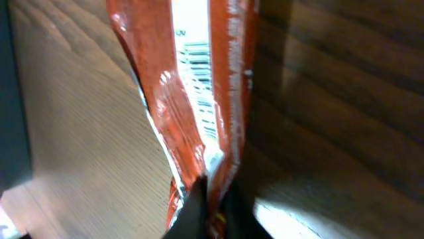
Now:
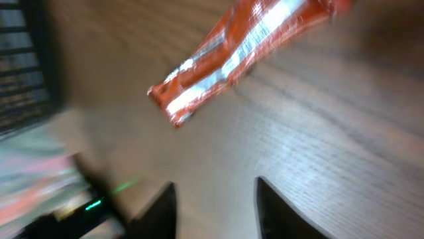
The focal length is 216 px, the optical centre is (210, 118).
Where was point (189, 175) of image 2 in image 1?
out of view
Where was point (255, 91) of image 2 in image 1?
out of view
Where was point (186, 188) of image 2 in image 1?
out of view
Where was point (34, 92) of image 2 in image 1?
out of view
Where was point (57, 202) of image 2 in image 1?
out of view
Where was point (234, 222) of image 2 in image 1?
out of view
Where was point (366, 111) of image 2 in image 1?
out of view
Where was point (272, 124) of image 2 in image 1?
out of view
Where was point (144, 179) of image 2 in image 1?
out of view
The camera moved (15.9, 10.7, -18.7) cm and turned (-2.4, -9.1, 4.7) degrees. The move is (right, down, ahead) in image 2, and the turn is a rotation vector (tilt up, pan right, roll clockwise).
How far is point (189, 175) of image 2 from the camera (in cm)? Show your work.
Same point in image 1: out of view, so can't triangulate
Depth by eye ~ 26.1 cm
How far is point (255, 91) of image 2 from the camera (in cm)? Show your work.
Same point in image 1: out of view, so can't triangulate
Depth by eye ~ 16.5 cm
